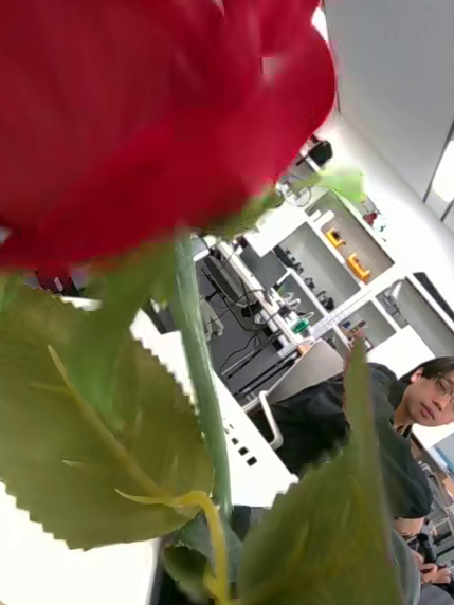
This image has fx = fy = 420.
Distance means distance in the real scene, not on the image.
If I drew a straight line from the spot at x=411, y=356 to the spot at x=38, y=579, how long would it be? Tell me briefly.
Around 356 cm.

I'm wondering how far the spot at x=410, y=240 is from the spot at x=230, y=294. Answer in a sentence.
It comes to 221 cm.

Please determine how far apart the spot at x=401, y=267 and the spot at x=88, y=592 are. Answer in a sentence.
They're about 450 cm apart.

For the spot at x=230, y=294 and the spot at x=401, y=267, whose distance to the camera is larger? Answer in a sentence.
The spot at x=401, y=267, it's more distant.

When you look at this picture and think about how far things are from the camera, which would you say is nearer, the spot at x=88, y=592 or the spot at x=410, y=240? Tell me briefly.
the spot at x=88, y=592

